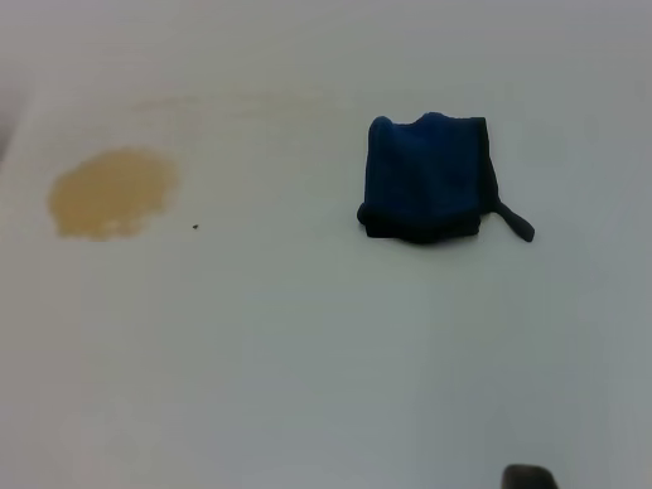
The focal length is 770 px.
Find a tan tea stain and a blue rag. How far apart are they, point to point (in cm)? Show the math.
Tan tea stain: pixel (105, 201), depth ~ 61.1 cm
Blue rag: pixel (430, 179), depth ~ 58.4 cm
Difference in the image plane ~ 25.6 cm
Depth difference = 61.1 - 58.4 = 2.7 cm
Distance = sqrt(difference in the image plane**2 + depth difference**2) = sqrt(25.6**2 + 2.7**2) = 25.7 cm
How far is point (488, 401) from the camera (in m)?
0.514
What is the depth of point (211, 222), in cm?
59.8
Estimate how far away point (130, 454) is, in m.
0.496
